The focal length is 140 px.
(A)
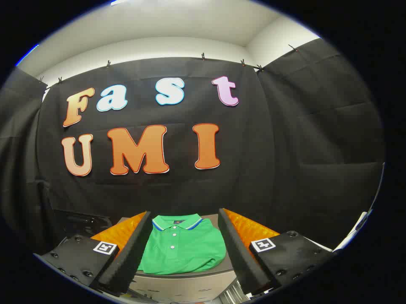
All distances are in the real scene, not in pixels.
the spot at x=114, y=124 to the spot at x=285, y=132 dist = 128.9 cm
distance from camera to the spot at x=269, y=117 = 108.6 cm
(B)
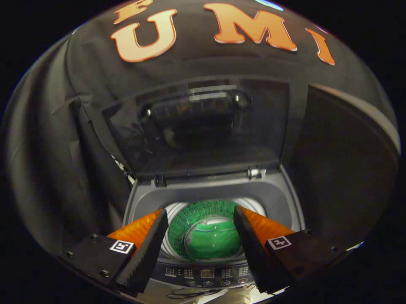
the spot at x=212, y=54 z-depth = 38.6 cm
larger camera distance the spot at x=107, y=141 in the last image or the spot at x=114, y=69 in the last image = the spot at x=107, y=141 in the last image
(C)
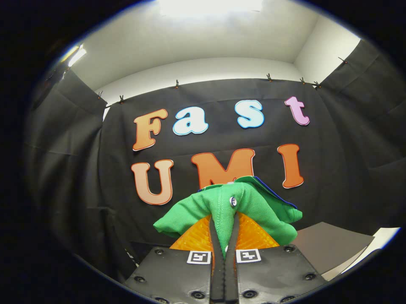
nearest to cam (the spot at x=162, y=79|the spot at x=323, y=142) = the spot at x=323, y=142
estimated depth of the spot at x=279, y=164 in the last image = 74.1 cm
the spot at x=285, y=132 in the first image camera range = 96.6 cm
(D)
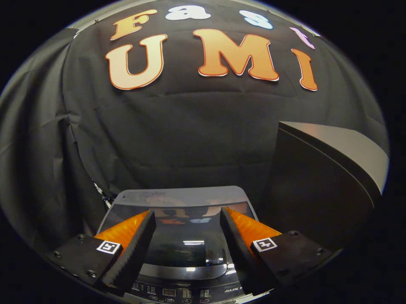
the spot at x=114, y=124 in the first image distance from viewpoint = 75.8 cm
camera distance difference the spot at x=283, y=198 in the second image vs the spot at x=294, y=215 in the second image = 5.9 cm
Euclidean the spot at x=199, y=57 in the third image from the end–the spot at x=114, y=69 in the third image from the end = 40.2 cm
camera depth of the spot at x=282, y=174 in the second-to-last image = 72.2 cm
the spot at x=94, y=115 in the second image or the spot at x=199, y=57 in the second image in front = the spot at x=199, y=57 in the second image
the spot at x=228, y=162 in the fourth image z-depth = 65.5 cm
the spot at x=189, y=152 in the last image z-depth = 62.5 cm
